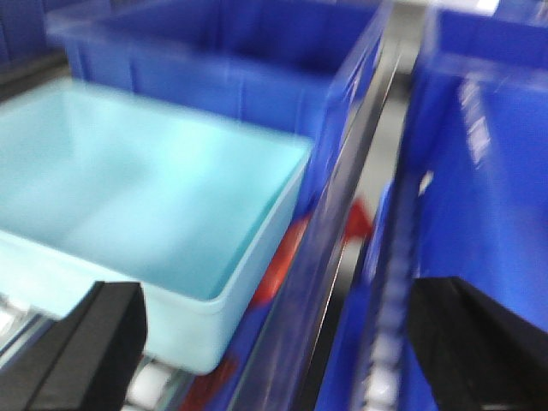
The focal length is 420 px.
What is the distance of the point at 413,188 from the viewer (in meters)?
0.58

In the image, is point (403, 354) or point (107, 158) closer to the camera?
point (403, 354)

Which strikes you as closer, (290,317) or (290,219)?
(290,317)

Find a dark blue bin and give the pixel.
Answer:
[215,60]

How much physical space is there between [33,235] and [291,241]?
0.26 meters

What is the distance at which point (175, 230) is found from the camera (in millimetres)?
456

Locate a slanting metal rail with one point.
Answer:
(381, 112)

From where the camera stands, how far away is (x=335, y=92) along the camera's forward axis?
0.42 m

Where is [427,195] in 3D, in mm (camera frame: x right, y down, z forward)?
(194, 5, 534)

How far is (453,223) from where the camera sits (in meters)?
0.38

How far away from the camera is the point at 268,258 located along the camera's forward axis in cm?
39.8

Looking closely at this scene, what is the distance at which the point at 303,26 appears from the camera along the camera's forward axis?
2.657 feet

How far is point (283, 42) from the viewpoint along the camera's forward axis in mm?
835

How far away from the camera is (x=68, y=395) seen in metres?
0.08

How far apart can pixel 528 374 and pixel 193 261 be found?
37.2 cm

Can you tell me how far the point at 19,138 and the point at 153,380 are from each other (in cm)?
30.1

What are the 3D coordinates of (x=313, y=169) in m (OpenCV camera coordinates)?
(0.045, -0.025, 0.476)

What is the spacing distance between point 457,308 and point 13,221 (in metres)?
0.46

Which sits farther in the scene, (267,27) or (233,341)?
(267,27)
